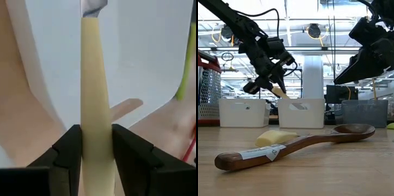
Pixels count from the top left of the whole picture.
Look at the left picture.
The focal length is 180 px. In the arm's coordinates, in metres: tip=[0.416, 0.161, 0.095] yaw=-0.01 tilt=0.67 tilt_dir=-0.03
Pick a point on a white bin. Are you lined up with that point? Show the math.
White bin: pixel (142, 49)
Spot straight below the gripper: (71, 116)
Gap right in the image: about 0.114 m
Gap up in the image: about 0.039 m
Image right, in the arm's axes = (cos(yaw), sin(yaw)) = (cos(-0.01), sin(-0.01)) = (1.000, -0.010)
Image up, in the arm's axes = (-sin(yaw), cos(yaw)) = (0.010, 1.000)
Move = gap right * image right + gap up * image up = 0.114 * (1.000, -0.010) + 0.039 * (0.010, 1.000) = (0.114, 0.038) m
Goal = tip + move = (0.416, 0.161) + (0.114, 0.038) = (0.530, 0.199) m
Distance to move = sqrt(0.114^2 + 0.038^2) = 0.120 m
Lined up (within 0.02 m)? 0.120 >= 0.02, so no
